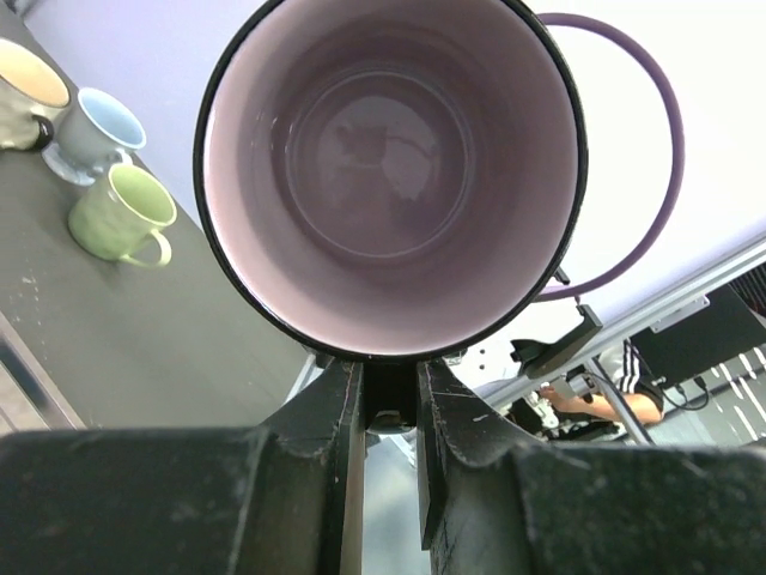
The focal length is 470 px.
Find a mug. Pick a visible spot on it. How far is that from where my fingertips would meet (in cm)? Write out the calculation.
Where the fingertips would meet: at (392, 348), depth ≈ 14.9 cm
Mug: at (123, 212), depth ≈ 51.8 cm
Forward = object depth − fingertip depth = 51.8 − 14.9 = 36.9 cm
Right of the fingertips ≈ -29.7 cm
Down from the fingertips ≈ -10.4 cm
Distance = √(forward² + right² + down²) = √(36.9² + (-29.7)² + (-10.4)²) = 48.5 cm
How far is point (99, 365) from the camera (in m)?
0.476
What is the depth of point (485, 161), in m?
0.137
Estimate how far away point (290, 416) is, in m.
0.084
